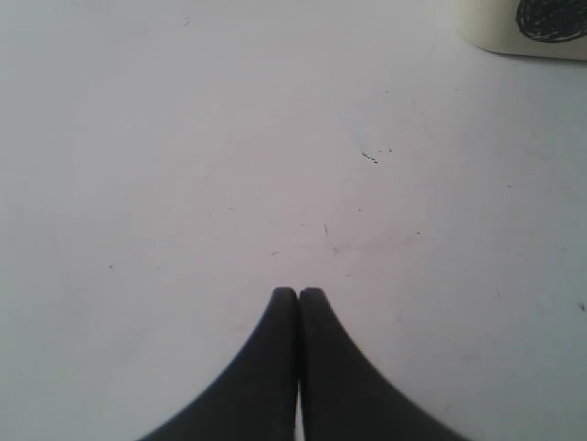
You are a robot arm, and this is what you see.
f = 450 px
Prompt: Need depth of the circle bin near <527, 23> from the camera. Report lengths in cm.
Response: Approximately 35.4 cm

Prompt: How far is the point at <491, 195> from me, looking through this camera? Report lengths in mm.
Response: Approximately 285 mm

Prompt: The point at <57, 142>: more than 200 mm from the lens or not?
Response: Yes

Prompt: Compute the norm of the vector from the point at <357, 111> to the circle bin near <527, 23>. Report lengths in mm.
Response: Approximately 150 mm

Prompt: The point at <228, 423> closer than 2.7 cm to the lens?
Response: No

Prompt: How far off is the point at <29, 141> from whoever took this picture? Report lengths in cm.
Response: Approximately 34.0 cm

